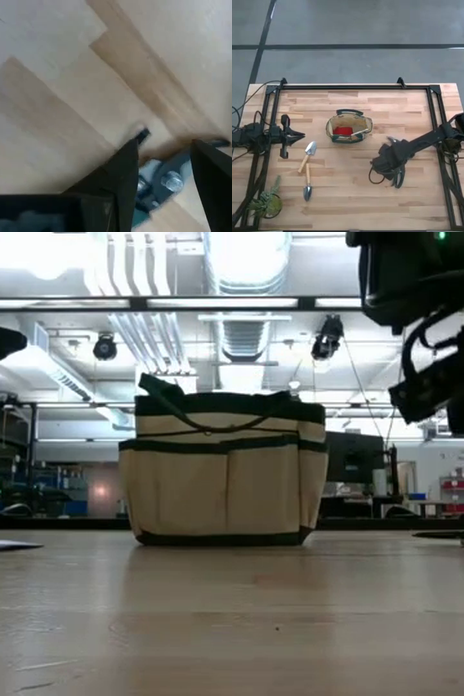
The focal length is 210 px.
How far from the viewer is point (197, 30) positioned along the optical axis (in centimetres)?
10.9

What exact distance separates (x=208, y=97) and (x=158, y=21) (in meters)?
0.055

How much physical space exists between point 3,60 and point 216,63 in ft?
0.372

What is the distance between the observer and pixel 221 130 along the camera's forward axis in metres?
0.134

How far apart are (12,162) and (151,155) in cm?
8.3

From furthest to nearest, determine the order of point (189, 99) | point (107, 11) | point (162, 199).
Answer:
point (162, 199) > point (189, 99) > point (107, 11)

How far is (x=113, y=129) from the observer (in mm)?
130

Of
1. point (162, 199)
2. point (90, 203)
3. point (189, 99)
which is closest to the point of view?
point (90, 203)

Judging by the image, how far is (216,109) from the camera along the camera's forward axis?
0.128 metres

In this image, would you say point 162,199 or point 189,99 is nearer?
point 189,99

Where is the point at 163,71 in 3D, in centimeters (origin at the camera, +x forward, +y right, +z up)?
(11.7, 2.7, 2.5)

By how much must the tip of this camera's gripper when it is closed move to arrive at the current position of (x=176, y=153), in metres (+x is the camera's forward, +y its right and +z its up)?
(0.031, 0.013, -0.008)

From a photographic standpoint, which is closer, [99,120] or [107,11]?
[107,11]

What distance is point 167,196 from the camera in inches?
5.69

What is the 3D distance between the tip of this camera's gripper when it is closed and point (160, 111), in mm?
29

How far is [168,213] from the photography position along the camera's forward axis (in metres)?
0.160

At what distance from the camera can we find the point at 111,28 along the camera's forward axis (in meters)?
0.107

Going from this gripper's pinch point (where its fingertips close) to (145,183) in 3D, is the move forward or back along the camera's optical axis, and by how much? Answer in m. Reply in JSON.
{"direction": "forward", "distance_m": 0.033}

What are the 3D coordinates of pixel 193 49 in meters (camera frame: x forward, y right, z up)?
(0.113, 0.044, 0.038)

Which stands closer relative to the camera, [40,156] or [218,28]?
[218,28]

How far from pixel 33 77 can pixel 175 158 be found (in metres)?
0.096

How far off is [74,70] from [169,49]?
52mm

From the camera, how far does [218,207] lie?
0.072m

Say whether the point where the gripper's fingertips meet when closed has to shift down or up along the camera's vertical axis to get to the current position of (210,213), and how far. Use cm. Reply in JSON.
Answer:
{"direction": "down", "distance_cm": 2.1}

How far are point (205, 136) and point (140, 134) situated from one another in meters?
0.046

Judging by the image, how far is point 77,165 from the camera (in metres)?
0.137

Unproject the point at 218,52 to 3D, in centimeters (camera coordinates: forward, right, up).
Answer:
(11.5, 6.0, 3.7)
